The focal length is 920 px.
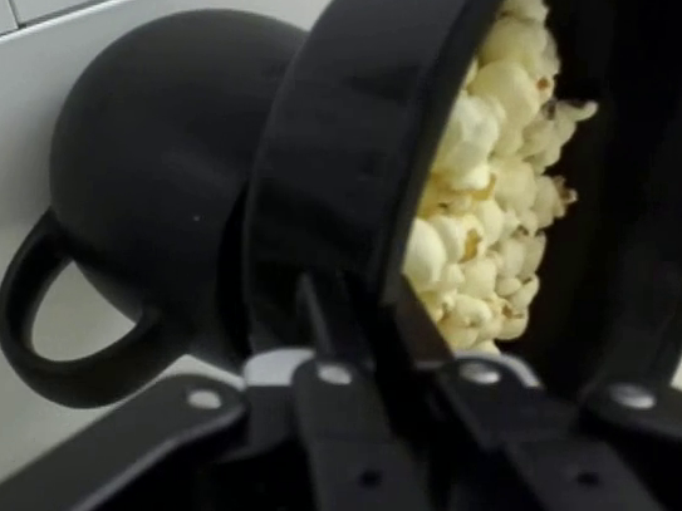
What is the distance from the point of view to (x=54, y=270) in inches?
11.21

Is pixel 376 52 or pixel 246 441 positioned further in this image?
pixel 376 52

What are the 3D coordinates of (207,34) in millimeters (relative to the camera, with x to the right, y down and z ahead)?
(-39, -64, 262)

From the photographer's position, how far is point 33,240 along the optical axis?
28.0 cm

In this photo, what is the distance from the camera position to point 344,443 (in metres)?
0.106

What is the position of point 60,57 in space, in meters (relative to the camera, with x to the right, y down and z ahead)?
(-0.091, -0.065, 0.290)

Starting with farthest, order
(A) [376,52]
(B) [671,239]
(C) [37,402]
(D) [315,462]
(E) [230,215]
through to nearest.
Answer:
(C) [37,402] > (B) [671,239] > (E) [230,215] > (A) [376,52] > (D) [315,462]

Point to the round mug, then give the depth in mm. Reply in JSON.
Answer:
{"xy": [163, 156], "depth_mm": 239}

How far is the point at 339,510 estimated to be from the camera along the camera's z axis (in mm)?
94

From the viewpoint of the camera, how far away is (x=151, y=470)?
0.104 m

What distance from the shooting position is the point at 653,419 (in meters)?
0.123

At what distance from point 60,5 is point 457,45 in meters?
0.171

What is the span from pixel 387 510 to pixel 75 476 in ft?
0.114

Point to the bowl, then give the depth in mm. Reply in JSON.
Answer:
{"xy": [348, 117], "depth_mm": 167}

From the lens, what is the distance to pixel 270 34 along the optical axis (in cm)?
25.9

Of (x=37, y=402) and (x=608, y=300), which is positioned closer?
(x=608, y=300)

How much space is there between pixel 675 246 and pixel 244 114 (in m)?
0.124

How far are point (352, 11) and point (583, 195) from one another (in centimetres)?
12.1

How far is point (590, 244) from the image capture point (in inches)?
11.01
